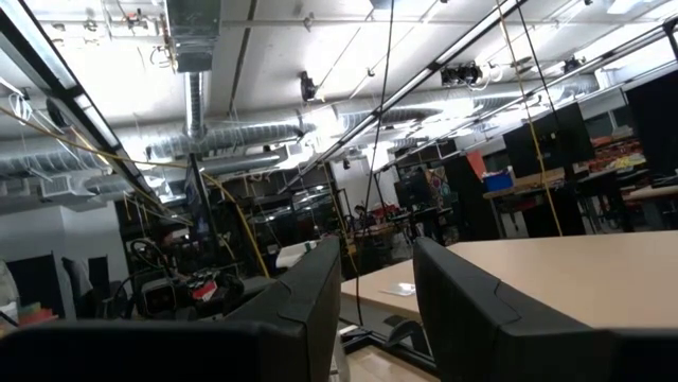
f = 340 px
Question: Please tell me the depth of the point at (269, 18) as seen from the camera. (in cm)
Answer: Looks like 300.6cm.

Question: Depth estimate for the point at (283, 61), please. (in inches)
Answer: About 144.0in from the camera.

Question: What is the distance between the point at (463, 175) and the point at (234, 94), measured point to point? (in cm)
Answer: Somewhere around 274.9cm.

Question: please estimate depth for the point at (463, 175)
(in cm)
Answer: 369.2cm from the camera.

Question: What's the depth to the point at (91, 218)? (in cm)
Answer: Roughly 449.5cm.

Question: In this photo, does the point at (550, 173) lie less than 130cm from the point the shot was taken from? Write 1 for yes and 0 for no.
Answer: 0

